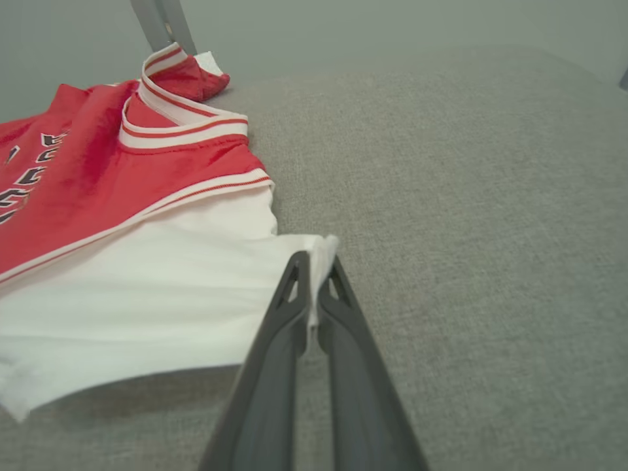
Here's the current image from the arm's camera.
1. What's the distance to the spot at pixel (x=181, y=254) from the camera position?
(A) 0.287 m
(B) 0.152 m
B
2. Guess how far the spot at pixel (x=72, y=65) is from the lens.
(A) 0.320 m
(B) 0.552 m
B
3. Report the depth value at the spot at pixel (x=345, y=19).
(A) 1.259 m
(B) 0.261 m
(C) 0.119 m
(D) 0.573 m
D
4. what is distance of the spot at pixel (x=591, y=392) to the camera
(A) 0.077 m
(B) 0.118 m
B
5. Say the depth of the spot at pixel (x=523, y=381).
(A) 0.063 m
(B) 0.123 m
B
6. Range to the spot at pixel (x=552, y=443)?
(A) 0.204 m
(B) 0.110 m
B
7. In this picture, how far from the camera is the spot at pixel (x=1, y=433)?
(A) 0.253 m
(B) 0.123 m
B
